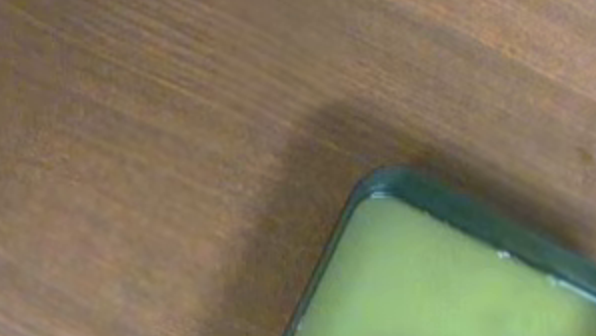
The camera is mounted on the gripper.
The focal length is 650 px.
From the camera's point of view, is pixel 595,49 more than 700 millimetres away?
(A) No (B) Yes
(A)
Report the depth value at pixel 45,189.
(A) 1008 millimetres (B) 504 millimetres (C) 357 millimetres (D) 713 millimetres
(C)
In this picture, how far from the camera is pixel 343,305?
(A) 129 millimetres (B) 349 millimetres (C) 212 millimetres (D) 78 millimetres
(B)
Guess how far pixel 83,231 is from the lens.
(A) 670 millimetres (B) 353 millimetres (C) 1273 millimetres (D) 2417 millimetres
(B)
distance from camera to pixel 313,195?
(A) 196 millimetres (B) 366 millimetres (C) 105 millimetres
(B)
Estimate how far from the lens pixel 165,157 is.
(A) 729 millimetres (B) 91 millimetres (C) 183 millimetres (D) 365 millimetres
(D)
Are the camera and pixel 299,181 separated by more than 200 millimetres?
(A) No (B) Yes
(B)
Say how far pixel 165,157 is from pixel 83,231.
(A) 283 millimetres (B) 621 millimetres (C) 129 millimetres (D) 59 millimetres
(D)
